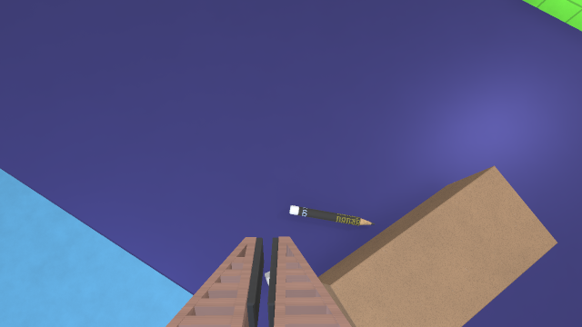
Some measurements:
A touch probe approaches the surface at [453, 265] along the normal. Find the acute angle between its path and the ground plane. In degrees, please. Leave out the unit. 90
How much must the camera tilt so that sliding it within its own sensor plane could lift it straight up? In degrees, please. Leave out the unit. 72
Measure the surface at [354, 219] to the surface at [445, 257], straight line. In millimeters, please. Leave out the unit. 118
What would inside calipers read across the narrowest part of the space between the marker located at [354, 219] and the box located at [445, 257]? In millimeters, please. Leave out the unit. 13
